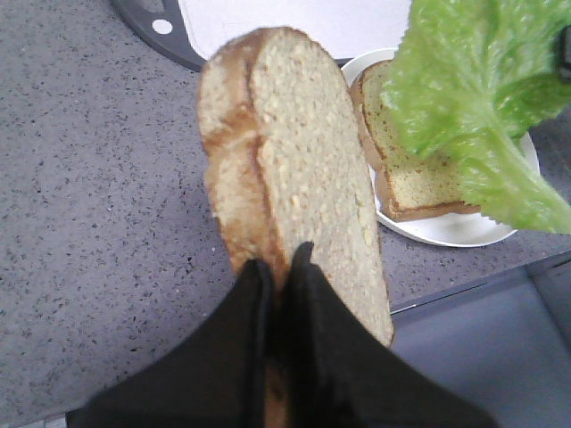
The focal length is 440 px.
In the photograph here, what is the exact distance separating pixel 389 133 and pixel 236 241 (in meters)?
0.231

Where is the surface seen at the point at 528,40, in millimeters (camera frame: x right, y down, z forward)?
(142, -90, 259)

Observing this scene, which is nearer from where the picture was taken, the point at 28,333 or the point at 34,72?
the point at 28,333

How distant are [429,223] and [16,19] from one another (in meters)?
0.337

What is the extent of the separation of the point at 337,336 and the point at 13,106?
292 mm

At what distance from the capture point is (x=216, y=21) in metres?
0.360

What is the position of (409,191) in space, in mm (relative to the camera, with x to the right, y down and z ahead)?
(86, -2, 306)

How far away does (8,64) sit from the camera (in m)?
0.302

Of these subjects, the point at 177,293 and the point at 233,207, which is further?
the point at 177,293

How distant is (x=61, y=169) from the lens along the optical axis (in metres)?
0.277

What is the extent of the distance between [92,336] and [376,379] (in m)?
0.215

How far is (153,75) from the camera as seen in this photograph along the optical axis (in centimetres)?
32.8

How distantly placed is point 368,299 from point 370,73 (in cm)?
23.3

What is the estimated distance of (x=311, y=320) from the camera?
0.288ft

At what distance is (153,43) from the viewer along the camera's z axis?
1.100 ft

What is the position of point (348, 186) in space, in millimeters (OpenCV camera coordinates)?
(24, -3, 167)

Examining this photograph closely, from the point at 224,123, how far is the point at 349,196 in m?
0.066

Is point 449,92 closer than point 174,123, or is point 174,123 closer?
point 449,92

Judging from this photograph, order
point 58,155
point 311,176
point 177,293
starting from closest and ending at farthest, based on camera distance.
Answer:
point 311,176
point 177,293
point 58,155

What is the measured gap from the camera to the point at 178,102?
1.059 feet

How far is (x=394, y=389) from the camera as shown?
0.064m

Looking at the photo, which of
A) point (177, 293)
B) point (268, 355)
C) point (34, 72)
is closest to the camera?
point (268, 355)

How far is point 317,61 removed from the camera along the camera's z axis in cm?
15.6
